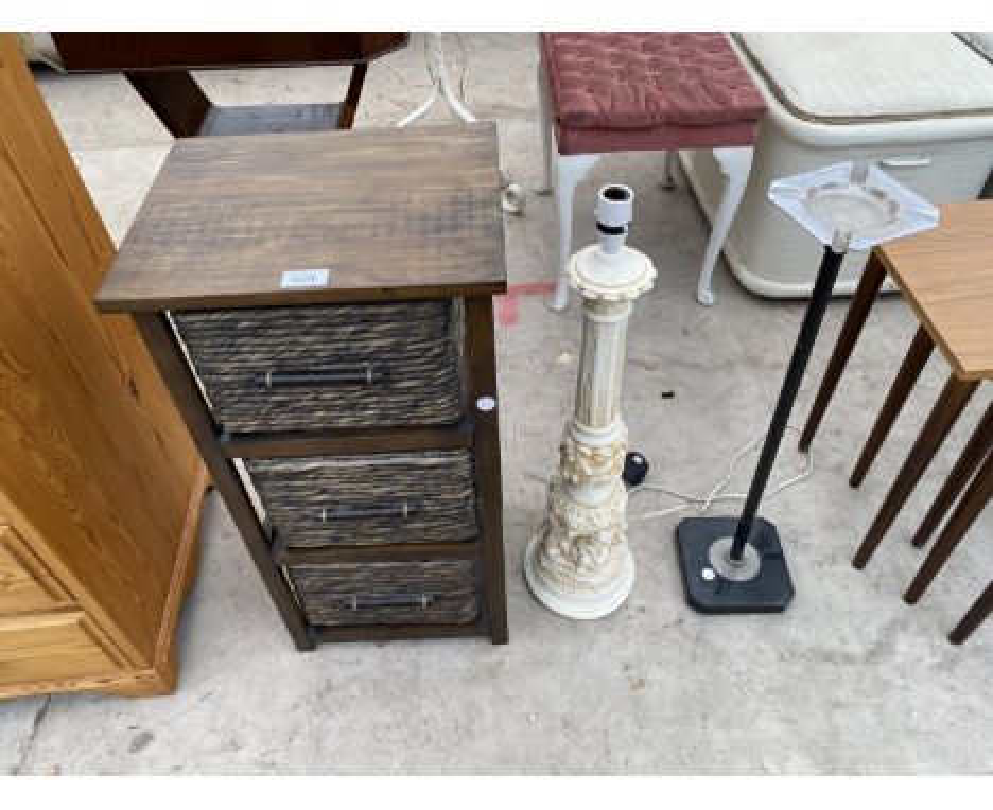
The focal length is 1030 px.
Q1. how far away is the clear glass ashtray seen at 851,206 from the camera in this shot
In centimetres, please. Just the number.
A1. 128.5

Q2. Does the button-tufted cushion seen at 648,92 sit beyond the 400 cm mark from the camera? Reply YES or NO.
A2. NO

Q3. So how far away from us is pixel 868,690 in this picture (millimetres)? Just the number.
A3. 1657

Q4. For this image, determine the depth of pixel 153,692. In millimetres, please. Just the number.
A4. 1667

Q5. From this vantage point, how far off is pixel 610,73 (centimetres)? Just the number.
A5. 208.1

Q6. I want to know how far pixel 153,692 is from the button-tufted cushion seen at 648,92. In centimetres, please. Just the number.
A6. 140.7

